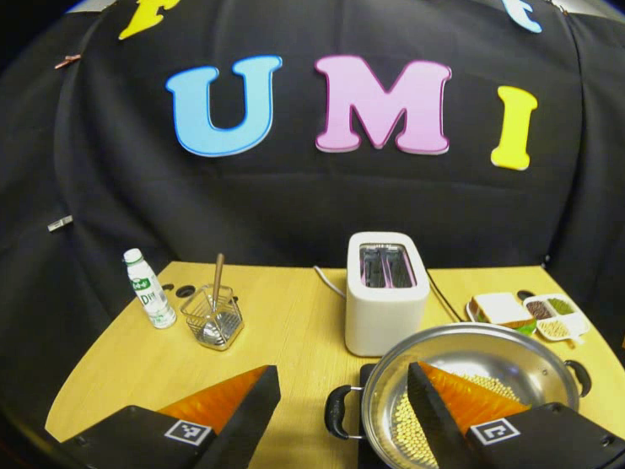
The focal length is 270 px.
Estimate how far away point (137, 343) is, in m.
0.402
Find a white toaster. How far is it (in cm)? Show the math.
Pixel: (386, 292)
Edge pixels: (346, 293), (428, 296)
Size in the image = sqrt((428 - 346)^2 + (296 - 293)^2) = 82 px
Physical size: about 11.4 cm
Distance = focal length * physical size / size in the image = 270 * 11.4 / 82 = 37.5 cm
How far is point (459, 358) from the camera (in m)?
0.326
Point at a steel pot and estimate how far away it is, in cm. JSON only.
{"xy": [478, 349], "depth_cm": 32.3}
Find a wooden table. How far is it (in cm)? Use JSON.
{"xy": [166, 368], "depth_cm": 36.7}
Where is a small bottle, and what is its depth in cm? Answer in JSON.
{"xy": [148, 300], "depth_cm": 42.6}
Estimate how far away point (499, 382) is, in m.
0.293
